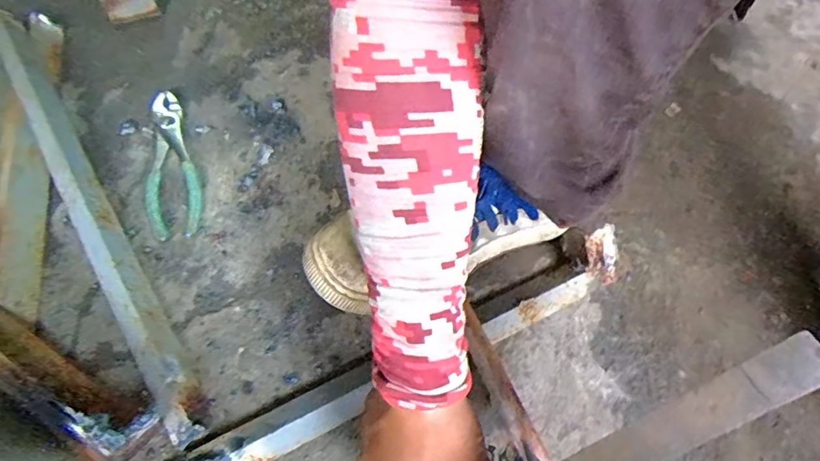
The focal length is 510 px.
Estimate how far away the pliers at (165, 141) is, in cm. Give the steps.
Edges: (166, 90), (166, 240)
True size across the view ≈ 16.2 cm
Size in the image = 240 - 90 = 150 px
Distance = focal length * true size / size in the image = 510 * 16.2 / 150 = 55.1 cm
